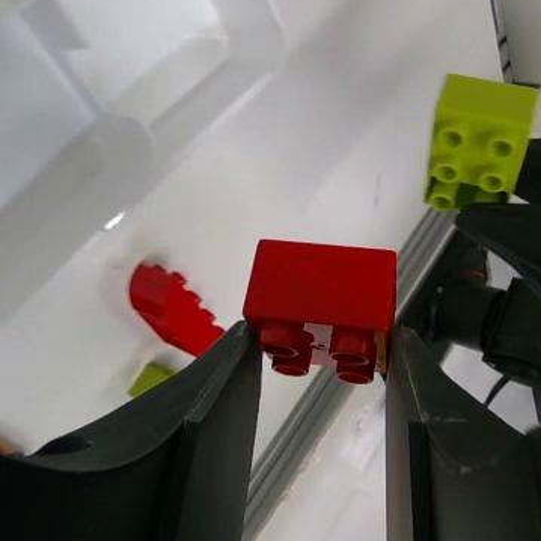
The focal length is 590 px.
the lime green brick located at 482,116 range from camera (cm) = 19
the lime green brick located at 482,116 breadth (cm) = 3
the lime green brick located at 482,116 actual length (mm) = 43
